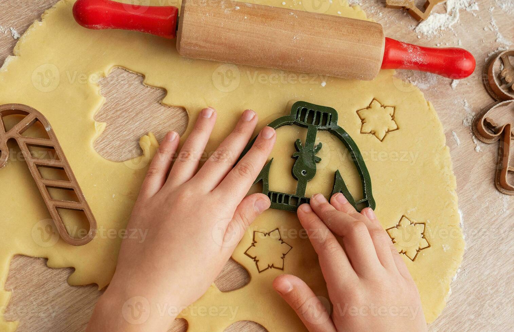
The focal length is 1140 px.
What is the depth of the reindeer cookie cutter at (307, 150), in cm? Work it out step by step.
Edge pixels: (253, 182), (371, 182)
Real size parallel to the image plane ~ 7.1 cm
Size in the image = 371 - 253 = 118 px
Distance = focal length * real size / size in the image = 1140 * 7.1 / 118 = 68.6 cm
